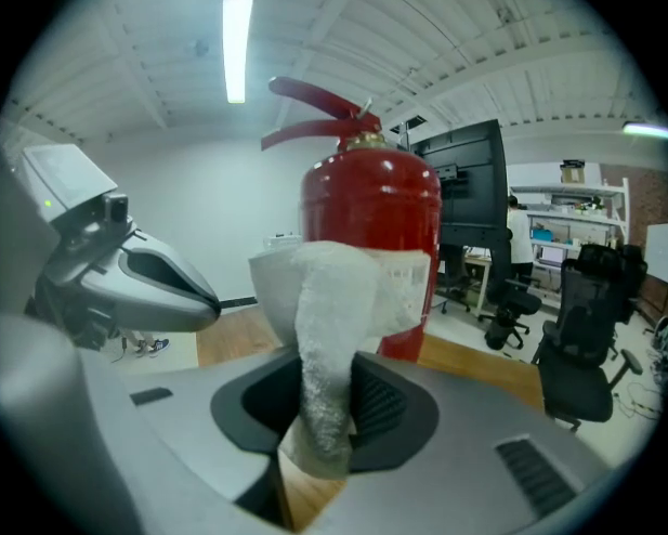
Tell me the depth offset from the extinguisher near <367, 204> to the surface at <205, 243>.
~1.76 metres.
Tell me the depth offset from the cloth near <341, 285> to the surface at <257, 154>.
~1.83 metres.
Tell me the depth offset from the surface at <300, 394> to the surface at <223, 200>.
~1.78 metres.
Give me the depth of the surface at <263, 225>.
~2.19 metres.
the depth at the surface at <226, 298>?
~2.13 metres.
how far is the cloth near <341, 285> from the extinguisher near <367, 204> in real life
~0.05 metres.
Give me the range from the camera to the surface at <274, 185>.
~2.13 metres.
What is the Euclidean distance between the surface at <223, 200> and the surface at <226, 298>?
~1.39 metres.
